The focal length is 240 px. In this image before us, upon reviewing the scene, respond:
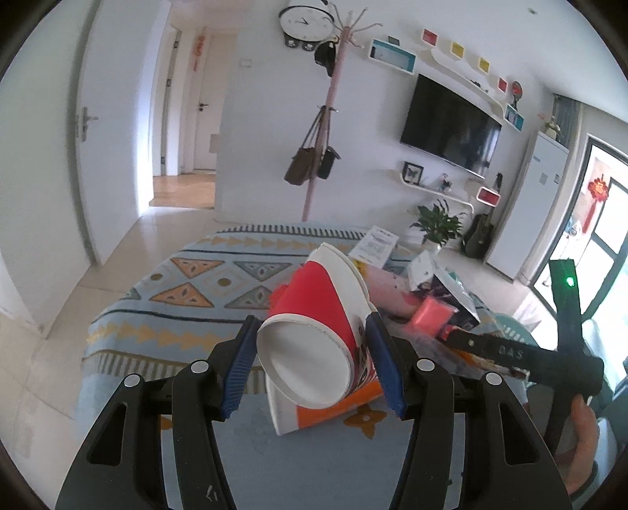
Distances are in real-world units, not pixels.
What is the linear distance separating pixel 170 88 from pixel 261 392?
10.857 ft

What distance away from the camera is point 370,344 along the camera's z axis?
4.06 inches

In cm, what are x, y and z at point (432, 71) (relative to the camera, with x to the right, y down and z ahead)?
(92.7, -147.6, 129.2)

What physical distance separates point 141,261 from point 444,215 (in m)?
2.407

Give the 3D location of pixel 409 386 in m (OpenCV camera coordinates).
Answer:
(0.032, 0.042, 0.068)

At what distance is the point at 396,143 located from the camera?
1.657m

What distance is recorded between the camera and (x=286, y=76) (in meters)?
1.284

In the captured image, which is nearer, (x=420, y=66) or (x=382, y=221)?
(x=420, y=66)

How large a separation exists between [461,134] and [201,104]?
2951 mm

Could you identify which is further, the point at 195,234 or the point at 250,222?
the point at 250,222

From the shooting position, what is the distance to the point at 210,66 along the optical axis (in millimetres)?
2077

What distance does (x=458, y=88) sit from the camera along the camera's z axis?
136.6 cm

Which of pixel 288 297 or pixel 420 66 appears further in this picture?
pixel 420 66

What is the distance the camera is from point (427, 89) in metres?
1.356

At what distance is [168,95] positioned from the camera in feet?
6.670

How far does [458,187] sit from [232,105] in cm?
207.8

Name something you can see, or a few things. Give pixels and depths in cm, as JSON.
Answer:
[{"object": "patterned desk", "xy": [196, 283], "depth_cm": 29.5}, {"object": "red-and-white paper cup", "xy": [317, 333], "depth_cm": 9.7}]

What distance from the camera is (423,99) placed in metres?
1.405
